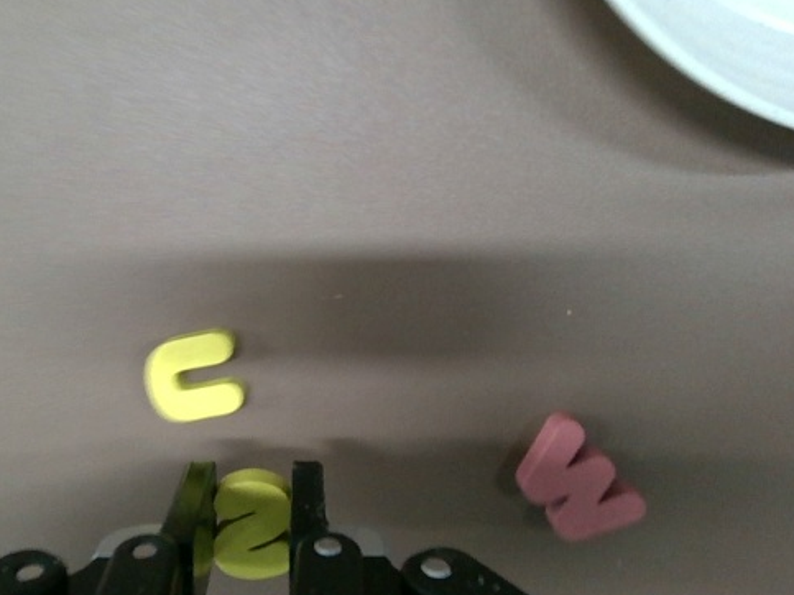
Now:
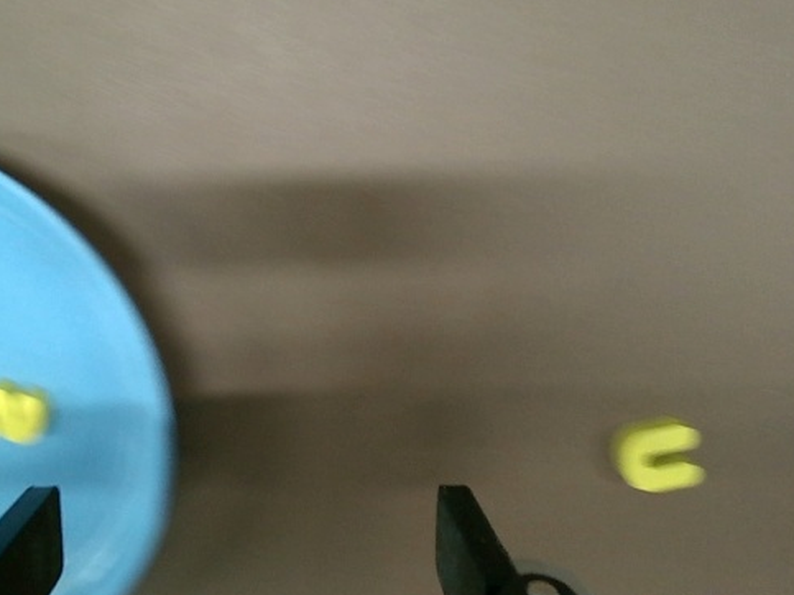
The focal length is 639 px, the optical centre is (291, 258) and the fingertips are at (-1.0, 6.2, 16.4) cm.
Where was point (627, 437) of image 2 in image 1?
[159, 352]
